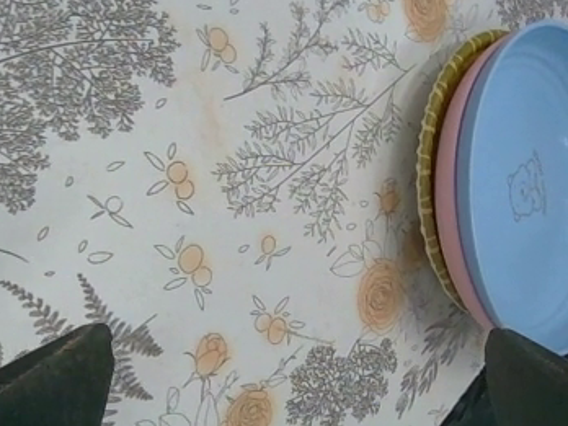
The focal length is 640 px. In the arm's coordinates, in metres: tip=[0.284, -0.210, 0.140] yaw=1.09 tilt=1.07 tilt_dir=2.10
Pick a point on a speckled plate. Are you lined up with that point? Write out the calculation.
Speckled plate: pixel (477, 44)
Where the gripper would land if lowered vertically: (70, 300)
Gap right in the picture ≈ 0.223 m
Gap up in the picture ≈ 0.133 m
Picture right, in the arm's axes = (cos(yaw), sin(yaw)) = (cos(1.09), sin(1.09)) = (0.462, 0.887)
Picture up, in the arm's axes = (-sin(yaw), cos(yaw)) = (-0.887, 0.462)
Move = gap right × picture right + gap up × picture up = 0.223 × (0.462, 0.887) + 0.133 × (-0.887, 0.462) = (-0.015, 0.259) m
Goal = tip + move = (0.284, -0.210) + (-0.015, 0.259) = (0.269, 0.049) m
Distance to move = √((-0.015)² + 0.259²) = 0.259 m
Lined up (within 0.02 m)? 0.259 ≥ 0.02, so no
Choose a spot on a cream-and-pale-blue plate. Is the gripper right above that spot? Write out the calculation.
Cream-and-pale-blue plate: pixel (542, 160)
Where the gripper would land if lowered vertically: (70, 300)
Gap right in the picture ≈ 0.295 m
Gap up in the picture ≈ 0.074 m
Picture right, in the arm's axes = (cos(yaw), sin(yaw)) = (cos(1.09), sin(1.09)) = (0.462, 0.887)
Picture up, in the arm's axes = (-sin(yaw), cos(yaw)) = (-0.887, 0.462)
Move = gap right × picture right + gap up × picture up = 0.295 × (0.462, 0.887) + 0.074 × (-0.887, 0.462) = (0.071, 0.296) m
Goal = tip + move = (0.284, -0.210) + (0.071, 0.296) = (0.355, 0.086) m
Distance to move = √(0.071² + 0.296²) = 0.304 m
Lined up (within 0.02 m)? 0.304 ≥ 0.02, so no
